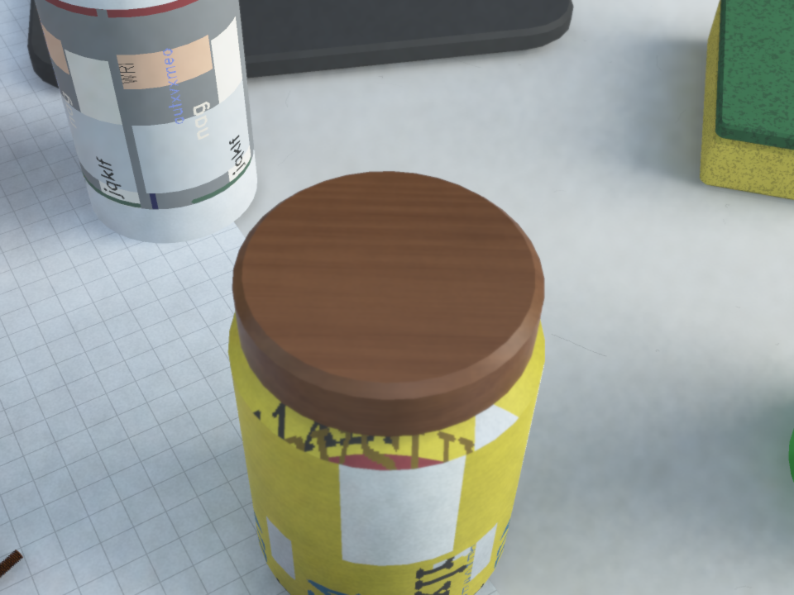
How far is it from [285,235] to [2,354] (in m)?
0.139

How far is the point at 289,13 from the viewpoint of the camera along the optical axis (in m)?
0.394

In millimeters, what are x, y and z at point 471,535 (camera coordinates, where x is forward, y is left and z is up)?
(206, -16, -50)

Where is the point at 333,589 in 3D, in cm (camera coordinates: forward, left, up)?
(21.5, 1.4, -6.4)

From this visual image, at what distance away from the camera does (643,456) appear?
0.888ft

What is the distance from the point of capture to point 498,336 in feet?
0.564

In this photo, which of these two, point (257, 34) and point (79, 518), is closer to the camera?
point (79, 518)

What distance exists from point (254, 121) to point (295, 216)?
0.185 metres

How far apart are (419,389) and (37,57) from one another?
269 millimetres

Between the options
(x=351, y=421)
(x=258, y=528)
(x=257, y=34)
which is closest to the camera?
(x=351, y=421)

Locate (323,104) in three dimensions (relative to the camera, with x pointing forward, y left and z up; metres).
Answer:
(0.375, 0.028, 0.074)

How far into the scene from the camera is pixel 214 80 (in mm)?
284

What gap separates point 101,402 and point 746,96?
0.235m

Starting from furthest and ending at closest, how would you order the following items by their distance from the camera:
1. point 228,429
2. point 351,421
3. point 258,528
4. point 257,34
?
1. point 257,34
2. point 228,429
3. point 258,528
4. point 351,421

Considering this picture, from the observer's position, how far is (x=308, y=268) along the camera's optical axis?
18.2cm

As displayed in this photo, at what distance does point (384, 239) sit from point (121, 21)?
0.117 meters

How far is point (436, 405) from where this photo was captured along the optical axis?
168 mm

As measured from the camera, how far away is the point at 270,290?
0.178 meters

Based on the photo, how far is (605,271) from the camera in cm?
31.8

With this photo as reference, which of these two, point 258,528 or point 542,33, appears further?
point 542,33

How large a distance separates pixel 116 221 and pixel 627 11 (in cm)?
24.0

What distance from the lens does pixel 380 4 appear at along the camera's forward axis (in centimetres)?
40.0

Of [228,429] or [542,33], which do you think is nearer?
[228,429]
